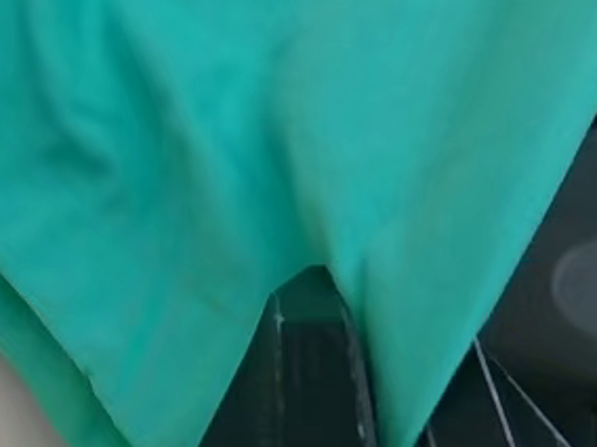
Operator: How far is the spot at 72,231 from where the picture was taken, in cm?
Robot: Approx. 16.6 cm
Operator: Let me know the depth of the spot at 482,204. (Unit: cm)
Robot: Approx. 8.2 cm
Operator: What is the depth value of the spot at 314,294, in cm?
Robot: Approx. 7.6 cm
